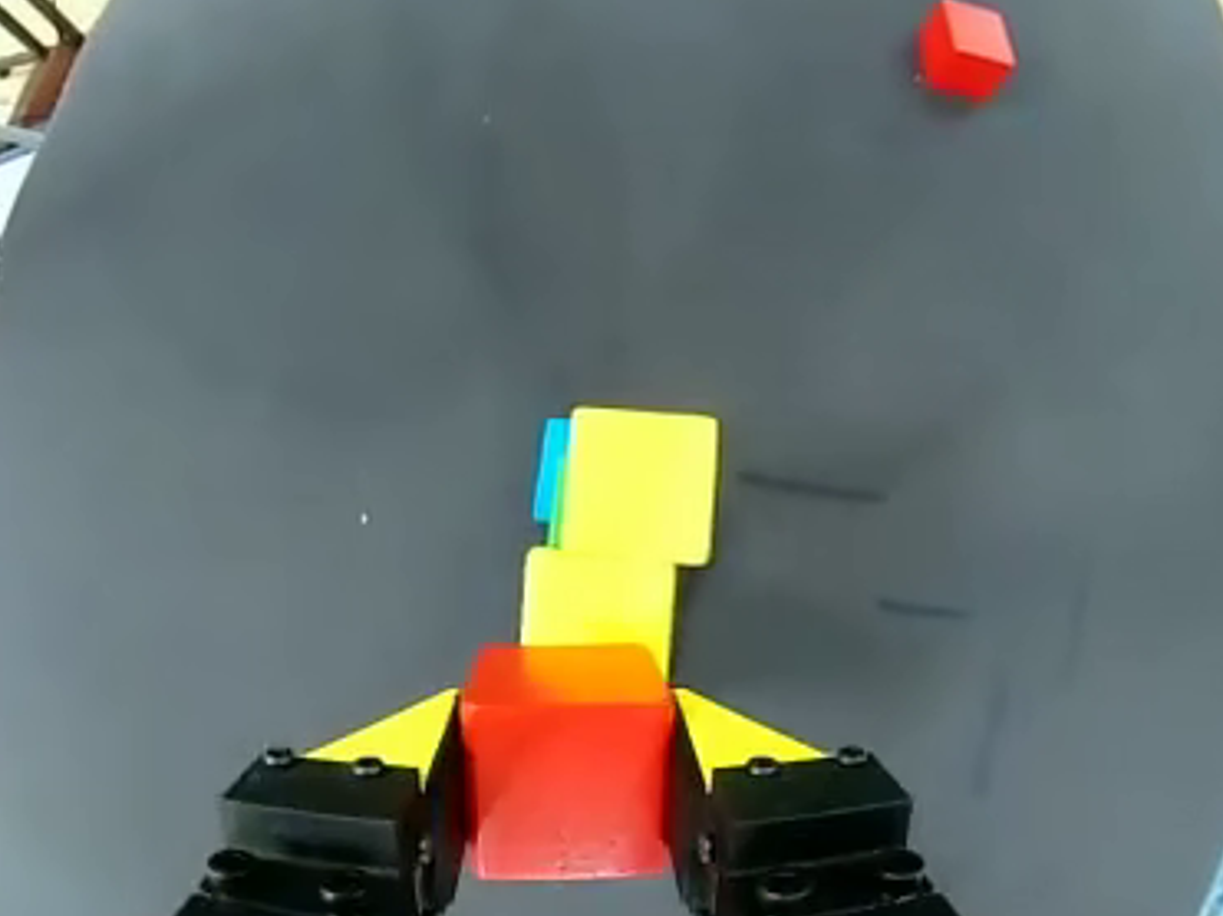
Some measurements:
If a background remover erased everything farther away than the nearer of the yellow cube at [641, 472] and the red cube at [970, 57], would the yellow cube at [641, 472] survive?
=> yes
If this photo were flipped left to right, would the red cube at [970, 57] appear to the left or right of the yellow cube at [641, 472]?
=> left
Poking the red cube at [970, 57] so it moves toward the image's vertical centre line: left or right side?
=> right
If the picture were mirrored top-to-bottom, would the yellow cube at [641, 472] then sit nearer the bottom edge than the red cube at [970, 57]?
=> no
